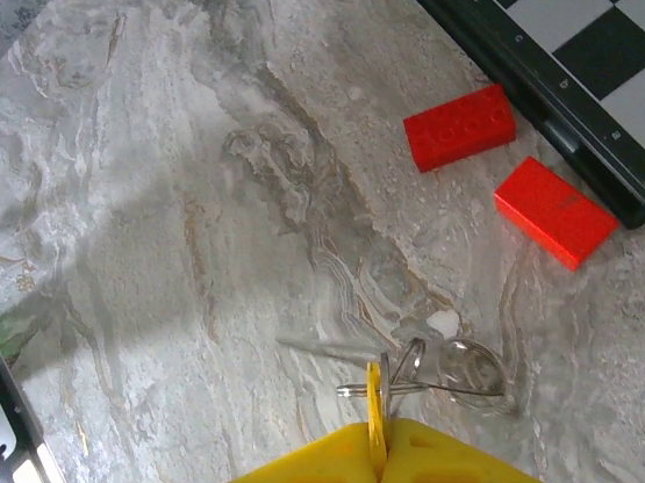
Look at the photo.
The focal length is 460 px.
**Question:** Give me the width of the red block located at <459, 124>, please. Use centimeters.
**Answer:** About 3.5 cm.

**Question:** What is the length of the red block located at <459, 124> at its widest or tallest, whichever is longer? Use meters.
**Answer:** About 0.063 m.

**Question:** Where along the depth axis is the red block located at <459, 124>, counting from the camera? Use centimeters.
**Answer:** About 27.4 cm.

